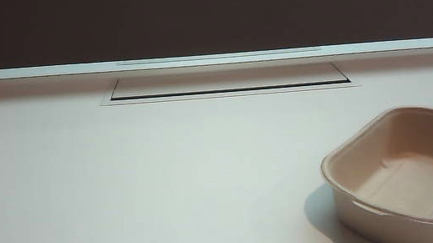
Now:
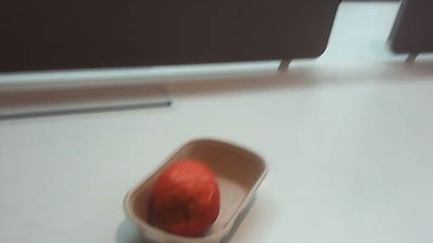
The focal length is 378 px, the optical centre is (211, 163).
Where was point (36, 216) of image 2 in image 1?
[217, 180]
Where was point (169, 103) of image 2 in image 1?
[348, 80]
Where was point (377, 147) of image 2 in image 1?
out of view
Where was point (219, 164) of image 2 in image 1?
[430, 139]
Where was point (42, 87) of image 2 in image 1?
[214, 66]
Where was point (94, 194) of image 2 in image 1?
[276, 164]
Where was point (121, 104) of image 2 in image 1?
[294, 80]
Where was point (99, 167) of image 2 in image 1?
[278, 138]
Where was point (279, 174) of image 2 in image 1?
out of view
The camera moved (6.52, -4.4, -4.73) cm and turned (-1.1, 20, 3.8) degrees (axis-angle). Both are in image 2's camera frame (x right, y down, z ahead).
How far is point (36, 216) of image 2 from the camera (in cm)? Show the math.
Match in image 1: (217, 180)
Lens distortion: small
With the camera's turn undone = (217, 180) rotated by (1.1, -20, -3.8) degrees = (81, 178)
Disparity in x = 81 - 36 = 45 px
Pixels from centre = 81 - 211 = -130 px
Depth = (focal length × move right - pixels from centre × move ahead) / disparity = (378 × 6.52 - (-130) × (-4.73)) / 45 = (2464.56 - 614.9) / 45 = 1849.66 / 45 = 41.1 cm
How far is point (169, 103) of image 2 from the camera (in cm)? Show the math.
Match in image 1: (348, 80)
Lens distortion: small
With the camera's turn undone = (348, 80) rotated by (1.1, -20, -3.8) degrees = (205, 73)
Disparity in x = 205 - 169 = 36 px
Pixels from centre = 205 - 211 = -6 px
Depth = (focal length × move right - pixels from centre × move ahead) / disparity = (378 × 6.52 - (-6) × (-4.73)) / 36 = (2464.56 - 28.38) / 36 = 2436.18 / 36 = 67.7 cm
